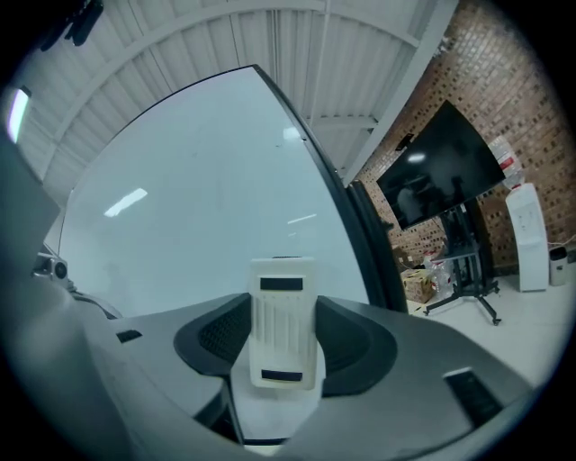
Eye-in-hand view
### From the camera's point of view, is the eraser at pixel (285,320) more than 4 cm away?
yes

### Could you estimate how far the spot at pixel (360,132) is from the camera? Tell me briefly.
Estimated at 172 cm.

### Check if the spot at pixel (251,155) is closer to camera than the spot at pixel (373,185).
yes

